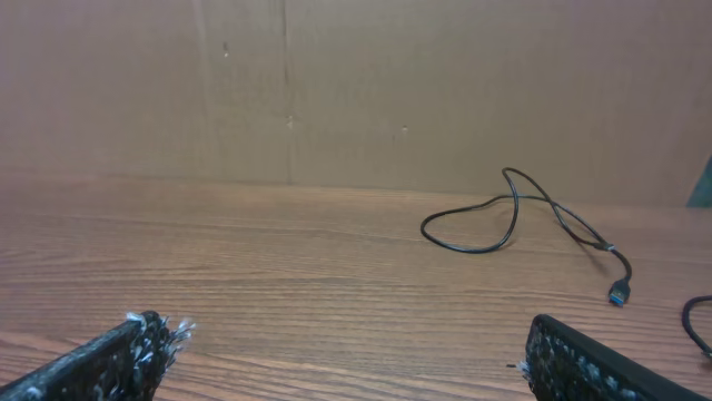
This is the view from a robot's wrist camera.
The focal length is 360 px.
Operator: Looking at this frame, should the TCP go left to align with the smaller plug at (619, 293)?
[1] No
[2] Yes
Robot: 1
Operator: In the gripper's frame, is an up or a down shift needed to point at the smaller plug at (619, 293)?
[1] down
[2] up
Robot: 1
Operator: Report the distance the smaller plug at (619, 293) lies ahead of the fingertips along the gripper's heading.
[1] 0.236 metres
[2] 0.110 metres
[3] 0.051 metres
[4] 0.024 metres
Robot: 1
